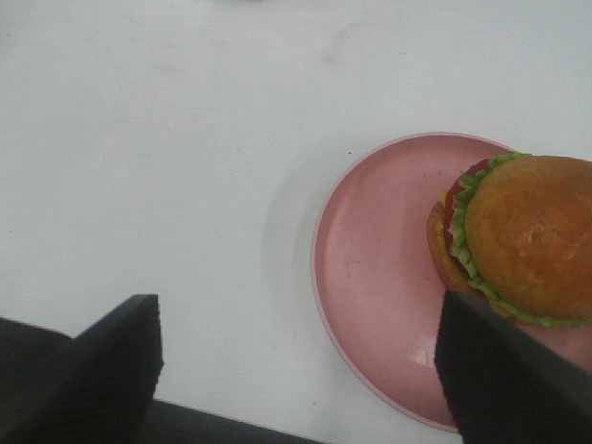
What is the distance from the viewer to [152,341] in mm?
114

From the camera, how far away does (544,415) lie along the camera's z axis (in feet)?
0.250

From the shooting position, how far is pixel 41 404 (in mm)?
72

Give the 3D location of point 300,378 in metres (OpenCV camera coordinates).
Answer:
(0.003, 0.103, 0.322)

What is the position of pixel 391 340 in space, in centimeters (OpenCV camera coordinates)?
(6.4, 8.0, 32.7)

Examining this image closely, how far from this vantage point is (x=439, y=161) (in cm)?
37.6

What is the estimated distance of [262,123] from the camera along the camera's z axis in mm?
394

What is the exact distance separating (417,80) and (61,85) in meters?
0.301

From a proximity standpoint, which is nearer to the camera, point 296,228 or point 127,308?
point 127,308

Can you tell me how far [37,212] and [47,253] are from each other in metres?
0.033

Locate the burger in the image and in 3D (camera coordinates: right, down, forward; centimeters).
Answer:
(525, 243), at (12.3, 1.2, 26.0)

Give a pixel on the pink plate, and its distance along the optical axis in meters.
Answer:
(376, 290), 0.340 meters

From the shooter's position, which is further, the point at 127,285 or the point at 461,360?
the point at 127,285

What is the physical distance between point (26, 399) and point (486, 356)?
0.081 meters

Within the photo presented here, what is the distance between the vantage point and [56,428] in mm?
72

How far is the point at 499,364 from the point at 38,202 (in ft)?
1.158

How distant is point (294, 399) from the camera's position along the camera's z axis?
1.040ft

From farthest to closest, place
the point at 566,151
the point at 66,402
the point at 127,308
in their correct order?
the point at 566,151
the point at 127,308
the point at 66,402

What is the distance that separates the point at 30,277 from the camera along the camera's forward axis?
338 mm
